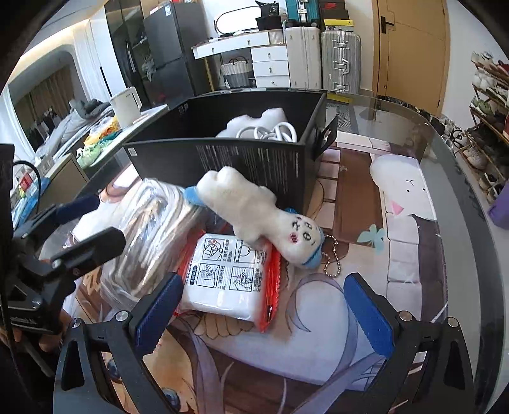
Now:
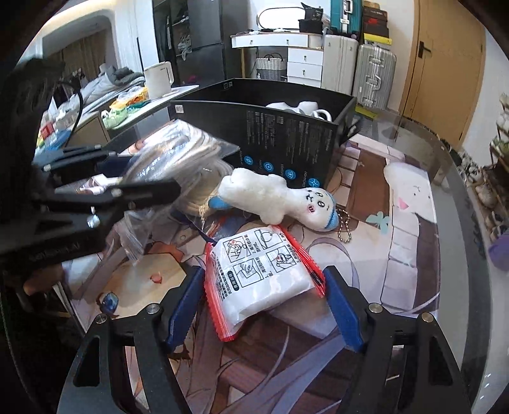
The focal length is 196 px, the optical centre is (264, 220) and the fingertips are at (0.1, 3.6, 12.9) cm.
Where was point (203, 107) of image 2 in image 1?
[154, 148]
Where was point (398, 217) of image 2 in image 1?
[393, 226]
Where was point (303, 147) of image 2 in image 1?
[269, 177]
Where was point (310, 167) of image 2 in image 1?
[283, 197]
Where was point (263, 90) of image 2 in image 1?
[222, 107]
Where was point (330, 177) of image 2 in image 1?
[310, 196]
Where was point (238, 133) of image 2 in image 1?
[198, 171]
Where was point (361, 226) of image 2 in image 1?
[352, 250]
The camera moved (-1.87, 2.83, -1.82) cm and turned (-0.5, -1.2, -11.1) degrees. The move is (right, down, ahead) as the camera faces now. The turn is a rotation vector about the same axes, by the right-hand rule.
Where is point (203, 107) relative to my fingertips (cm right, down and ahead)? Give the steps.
In image 1: (154, 148)
Lens distortion: too large to triangulate
Depth by eye ≈ 15.3 cm
Right of the camera ≈ -5.6 cm
Down from the camera ≈ -10.4 cm
From the fingertips = (right, down, depth) - fingertips = (-5.6, -10.4, 15.3) - (0.1, 3.6, 12.9) = (-5.7, -14.0, 2.4) cm
Between the fingers? no
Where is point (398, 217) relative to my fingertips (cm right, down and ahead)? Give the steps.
In image 1: (393, 226)
Lens distortion: too large to triangulate
Depth by eye ≈ 15.6 cm
Right of the camera ≈ 12.9 cm
Down from the camera ≈ -0.3 cm
From the fingertips = (right, down, depth) - fingertips = (12.9, -0.3, 15.6) - (0.1, 3.6, 12.9) = (12.8, -3.9, 2.7) cm
Between the fingers? no
